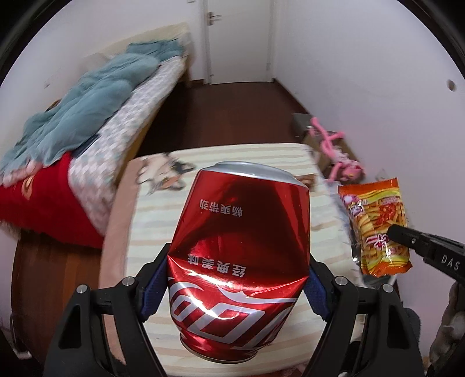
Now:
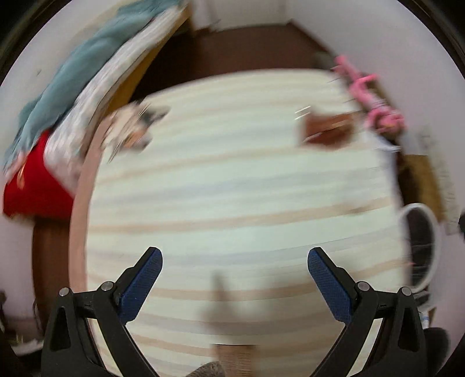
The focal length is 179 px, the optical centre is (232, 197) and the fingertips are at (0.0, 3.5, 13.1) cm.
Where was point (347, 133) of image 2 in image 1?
[310, 186]
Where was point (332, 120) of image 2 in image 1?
[301, 178]
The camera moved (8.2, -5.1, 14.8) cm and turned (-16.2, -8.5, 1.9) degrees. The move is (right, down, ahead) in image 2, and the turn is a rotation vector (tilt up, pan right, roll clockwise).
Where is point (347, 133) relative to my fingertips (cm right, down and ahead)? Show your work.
Same point in image 1: (310, 186)
Lens distortion: too large to triangulate
Depth by eye ≈ 20.8 cm
Right of the camera ≈ 16.6 cm
Down from the camera ≈ -9.3 cm
Offset = (right, down, depth) - fingertips = (16.6, -9.3, 20.8) - (0.0, 3.5, 13.1) = (16.6, -12.8, 7.7) cm
Is that point where the fingertips would close? no
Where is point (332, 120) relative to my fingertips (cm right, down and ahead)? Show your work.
Same point in image 1: (301, 178)
Lens distortion: too large to triangulate
Depth by eye ≈ 19.5 cm
Right of the camera ≈ 13.2 cm
Down from the camera ≈ -10.2 cm
Offset = (right, down, depth) - fingertips = (13.2, -10.2, 19.5) - (0.0, 3.5, 13.1) = (13.2, -13.7, 6.4) cm
Is that point where the fingertips would close? no
